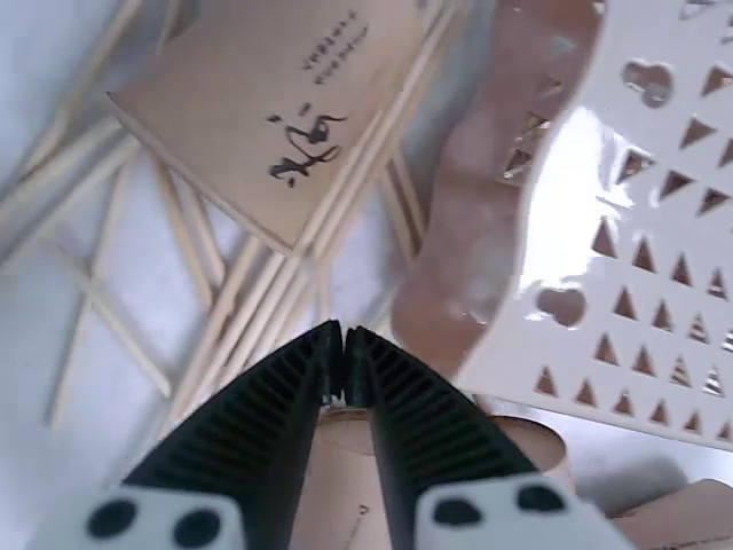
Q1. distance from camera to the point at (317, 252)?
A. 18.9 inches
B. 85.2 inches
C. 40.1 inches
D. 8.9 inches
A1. D

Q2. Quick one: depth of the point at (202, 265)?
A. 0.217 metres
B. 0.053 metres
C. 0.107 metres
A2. A

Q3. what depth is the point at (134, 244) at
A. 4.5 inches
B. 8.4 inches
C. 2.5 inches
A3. B

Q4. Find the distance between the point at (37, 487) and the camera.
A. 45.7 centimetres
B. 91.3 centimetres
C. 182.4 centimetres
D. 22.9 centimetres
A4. D

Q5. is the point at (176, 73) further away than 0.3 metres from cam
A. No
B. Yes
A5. A

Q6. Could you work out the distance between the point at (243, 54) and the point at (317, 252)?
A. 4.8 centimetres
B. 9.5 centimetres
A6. B

